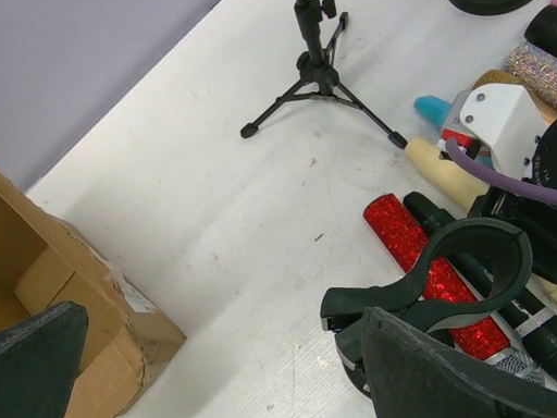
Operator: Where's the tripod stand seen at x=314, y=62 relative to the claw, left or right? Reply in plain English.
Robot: Right, I think.
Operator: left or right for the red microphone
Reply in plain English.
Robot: It's right for the red microphone.
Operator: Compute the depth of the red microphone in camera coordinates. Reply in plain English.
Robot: Maybe 424 mm.
